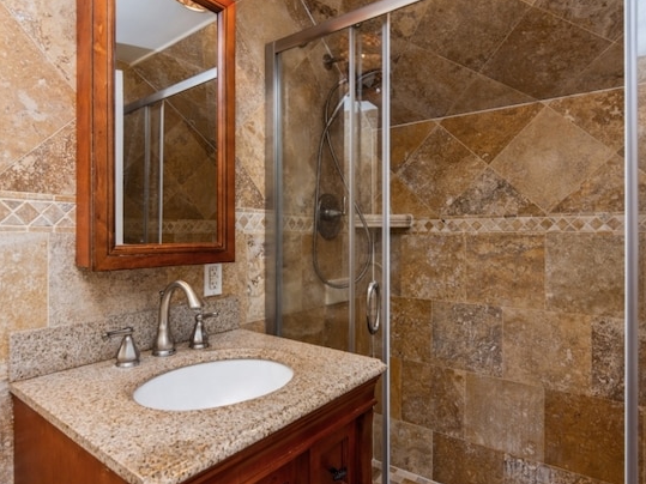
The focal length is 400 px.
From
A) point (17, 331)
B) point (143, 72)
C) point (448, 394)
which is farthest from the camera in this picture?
point (448, 394)

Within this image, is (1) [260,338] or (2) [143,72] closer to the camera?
(2) [143,72]

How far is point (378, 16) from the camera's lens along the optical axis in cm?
139

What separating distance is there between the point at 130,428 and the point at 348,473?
584 mm

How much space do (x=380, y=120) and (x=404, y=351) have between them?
1370 millimetres

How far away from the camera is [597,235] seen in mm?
1802

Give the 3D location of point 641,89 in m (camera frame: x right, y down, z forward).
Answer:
(0.81, -0.39, 1.05)

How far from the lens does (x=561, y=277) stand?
1.88 m

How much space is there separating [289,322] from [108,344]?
71 cm

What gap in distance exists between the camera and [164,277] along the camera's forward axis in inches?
49.2

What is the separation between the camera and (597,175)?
1.80 metres

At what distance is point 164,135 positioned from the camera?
3.94 ft

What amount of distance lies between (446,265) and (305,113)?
113cm

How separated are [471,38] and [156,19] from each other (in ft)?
4.21

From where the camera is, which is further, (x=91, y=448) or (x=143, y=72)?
(x=143, y=72)

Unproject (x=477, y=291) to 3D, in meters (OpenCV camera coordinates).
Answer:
(0.79, 0.25, 2.08)

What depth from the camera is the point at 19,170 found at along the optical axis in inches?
36.5

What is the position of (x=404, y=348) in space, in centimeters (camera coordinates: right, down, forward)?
(46, 60, 229)

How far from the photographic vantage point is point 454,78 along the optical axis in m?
1.92

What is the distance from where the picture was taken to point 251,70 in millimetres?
1581

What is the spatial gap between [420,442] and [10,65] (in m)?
2.38

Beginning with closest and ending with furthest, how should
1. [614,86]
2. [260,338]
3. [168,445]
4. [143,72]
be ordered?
1. [168,445]
2. [143,72]
3. [260,338]
4. [614,86]

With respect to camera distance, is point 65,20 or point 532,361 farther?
point 532,361
